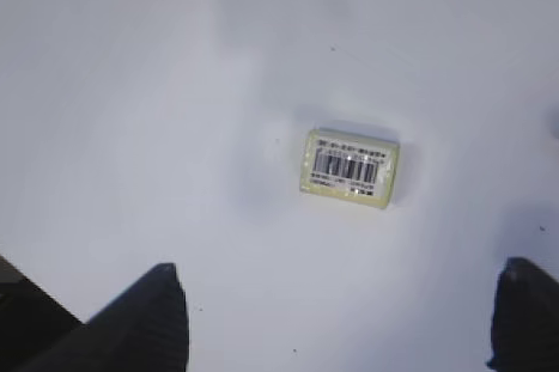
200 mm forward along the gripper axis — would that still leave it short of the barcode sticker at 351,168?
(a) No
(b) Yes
a
